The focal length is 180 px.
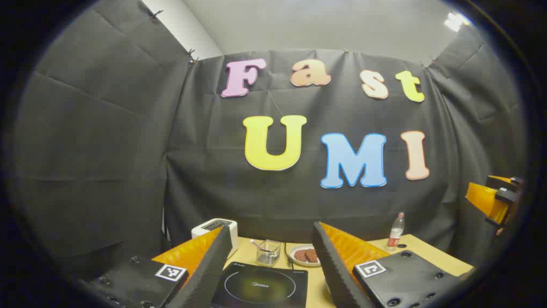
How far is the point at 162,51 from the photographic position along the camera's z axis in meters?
0.808

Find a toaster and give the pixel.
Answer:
[233, 232]

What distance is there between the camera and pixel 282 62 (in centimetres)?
106.0

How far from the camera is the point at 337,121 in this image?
0.923 m

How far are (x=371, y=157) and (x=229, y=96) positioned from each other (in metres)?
0.971

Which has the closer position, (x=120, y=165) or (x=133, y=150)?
(x=120, y=165)

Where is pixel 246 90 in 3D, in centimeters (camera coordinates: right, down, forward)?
(-17.3, -46.6, 104.4)

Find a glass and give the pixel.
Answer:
(268, 251)

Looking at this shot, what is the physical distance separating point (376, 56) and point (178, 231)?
205.9 centimetres

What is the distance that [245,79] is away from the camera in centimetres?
107.1

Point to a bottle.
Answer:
(396, 231)

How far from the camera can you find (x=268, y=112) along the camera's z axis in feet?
3.241

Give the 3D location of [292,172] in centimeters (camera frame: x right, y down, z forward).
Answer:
(10.3, 11.3, 90.1)

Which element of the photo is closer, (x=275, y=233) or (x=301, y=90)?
(x=275, y=233)

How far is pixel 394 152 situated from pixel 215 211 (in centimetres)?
111.0

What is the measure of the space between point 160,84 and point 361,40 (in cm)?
273.2

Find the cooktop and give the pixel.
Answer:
(258, 296)

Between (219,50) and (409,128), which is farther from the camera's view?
(219,50)

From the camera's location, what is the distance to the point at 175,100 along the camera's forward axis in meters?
1.046

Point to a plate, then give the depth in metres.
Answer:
(304, 255), 0.669 metres

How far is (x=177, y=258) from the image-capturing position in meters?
0.081

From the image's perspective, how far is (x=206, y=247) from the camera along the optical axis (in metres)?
0.104
